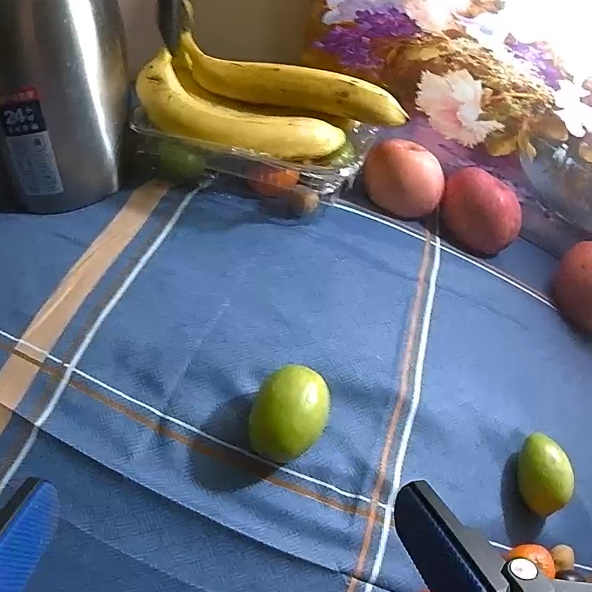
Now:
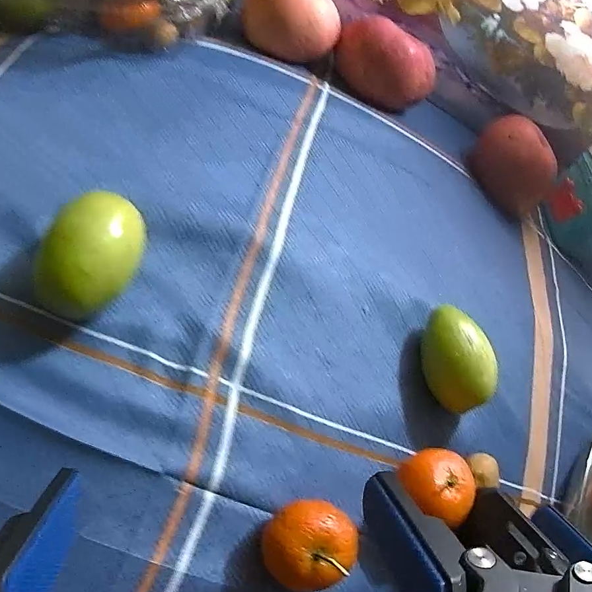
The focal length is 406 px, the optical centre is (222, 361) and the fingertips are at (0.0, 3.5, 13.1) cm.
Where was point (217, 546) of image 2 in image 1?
out of view
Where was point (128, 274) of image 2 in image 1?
[320, 430]
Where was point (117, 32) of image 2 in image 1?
[266, 194]
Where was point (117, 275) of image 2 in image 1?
[315, 433]
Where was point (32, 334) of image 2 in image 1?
[241, 471]
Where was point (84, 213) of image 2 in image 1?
[292, 387]
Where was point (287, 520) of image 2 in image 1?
out of view
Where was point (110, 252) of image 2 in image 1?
[312, 416]
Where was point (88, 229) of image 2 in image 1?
[296, 399]
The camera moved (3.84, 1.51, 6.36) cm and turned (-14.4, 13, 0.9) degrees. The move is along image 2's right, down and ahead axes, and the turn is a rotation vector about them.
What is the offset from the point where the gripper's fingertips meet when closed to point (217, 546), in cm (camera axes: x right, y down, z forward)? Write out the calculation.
In image 1: out of view, so can't triangulate
Depth ≈ 14.7 cm
Right of the camera ≈ -0.2 cm
Down from the camera ≈ 7.2 cm
Offset = (right, down, depth) − fingertips = (-0.2, 7.2, 14.7) − (0.0, 3.5, 13.1) = (-0.2, 3.7, 1.6) cm
Between the fingers? no
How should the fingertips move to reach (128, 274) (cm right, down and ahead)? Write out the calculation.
In image 1: (320, 430)
Lens distortion: too large to triangulate
Depth ≈ 14.6 cm
Right of the camera = (x − centre x) × depth / focal length = (128 − 222) × 14.6 / 406 = -3.4 cm
Down from the camera = (y − centre y) × depth / focal length = (274 − 361) × 14.6 / 406 = -3.1 cm
Offset = (right, down, depth) − fingertips = (-3.4, -3.1, 14.6) − (0.0, 3.5, 13.1) = (-3.4, -6.6, 1.5) cm
Between the fingers? no
